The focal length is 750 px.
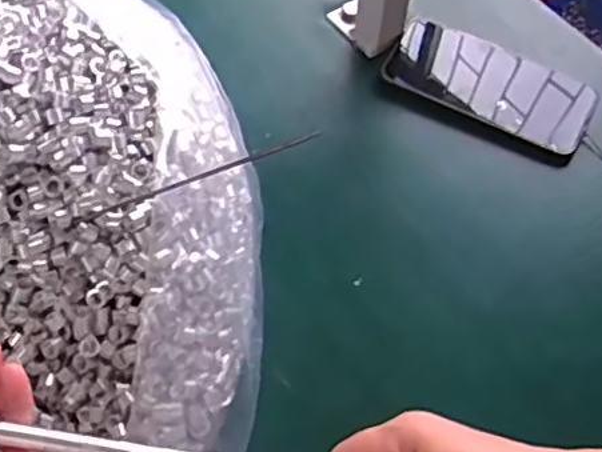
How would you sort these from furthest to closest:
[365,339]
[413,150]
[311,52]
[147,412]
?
[311,52]
[413,150]
[365,339]
[147,412]

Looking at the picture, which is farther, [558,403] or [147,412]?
[558,403]

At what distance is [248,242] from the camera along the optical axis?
1.622 ft

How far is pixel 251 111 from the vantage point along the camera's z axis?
591 mm

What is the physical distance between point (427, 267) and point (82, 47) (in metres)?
0.27

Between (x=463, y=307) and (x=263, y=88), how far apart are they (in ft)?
0.79

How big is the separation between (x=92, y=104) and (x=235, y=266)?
0.441 ft

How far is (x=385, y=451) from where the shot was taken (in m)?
0.40

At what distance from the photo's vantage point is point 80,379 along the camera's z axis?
0.44 m

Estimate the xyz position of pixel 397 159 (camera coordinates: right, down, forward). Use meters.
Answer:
(0.071, -0.049, 0.549)

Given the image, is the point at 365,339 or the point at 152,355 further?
the point at 365,339

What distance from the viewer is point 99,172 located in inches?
17.55

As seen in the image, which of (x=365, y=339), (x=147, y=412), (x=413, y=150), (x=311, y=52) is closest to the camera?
(x=147, y=412)

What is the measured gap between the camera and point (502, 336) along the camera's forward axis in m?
0.50

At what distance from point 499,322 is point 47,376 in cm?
28.8

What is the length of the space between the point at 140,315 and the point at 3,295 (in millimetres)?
87

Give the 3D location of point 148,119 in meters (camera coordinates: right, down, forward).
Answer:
(-0.097, -0.068, 0.471)

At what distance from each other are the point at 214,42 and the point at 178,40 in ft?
0.44

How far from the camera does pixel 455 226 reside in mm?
530

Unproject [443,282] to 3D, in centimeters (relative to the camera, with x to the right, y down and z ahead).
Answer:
(9.5, 3.7, 50.2)

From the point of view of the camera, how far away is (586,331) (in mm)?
519

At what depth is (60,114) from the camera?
0.45 metres
